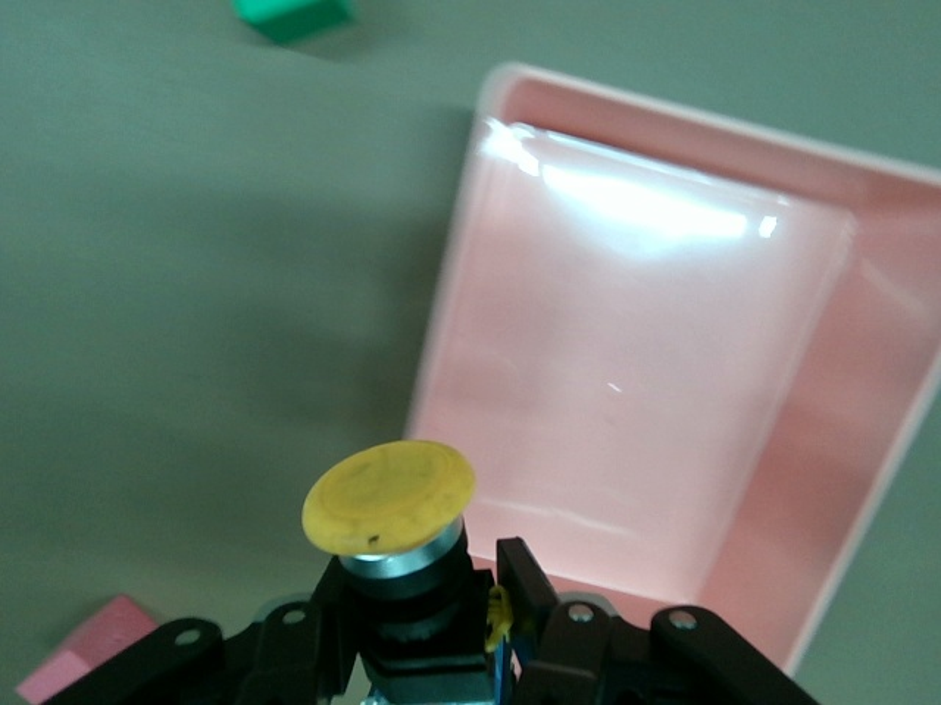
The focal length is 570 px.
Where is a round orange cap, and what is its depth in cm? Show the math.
Location: (390, 501)
Opposite edges: (302, 521), (475, 478)
Apparent size = √((475 − 302)² + (521 − 478)²) = 178 px
Actual size ≈ 3.9 cm
Depth = focal length × actual size / apparent size = 570 × 3.9 / 178 = 12.5 cm
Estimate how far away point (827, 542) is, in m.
0.315
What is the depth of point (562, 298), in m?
0.373
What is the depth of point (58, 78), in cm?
35.0
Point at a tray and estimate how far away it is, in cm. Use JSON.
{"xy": [882, 442], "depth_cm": 29.4}
